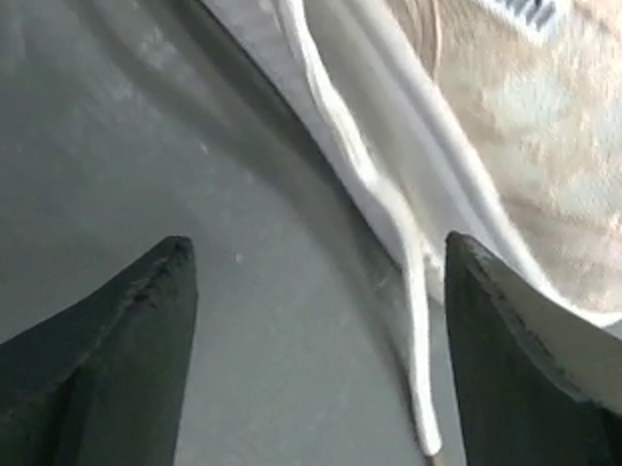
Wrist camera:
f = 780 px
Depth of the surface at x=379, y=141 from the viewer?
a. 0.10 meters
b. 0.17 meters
b
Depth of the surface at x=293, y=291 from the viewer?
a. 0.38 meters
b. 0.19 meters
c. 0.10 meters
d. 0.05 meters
b
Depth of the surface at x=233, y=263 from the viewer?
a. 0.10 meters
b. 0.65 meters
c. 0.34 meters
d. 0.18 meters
d
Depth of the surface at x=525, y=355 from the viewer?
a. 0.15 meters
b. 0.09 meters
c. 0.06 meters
b
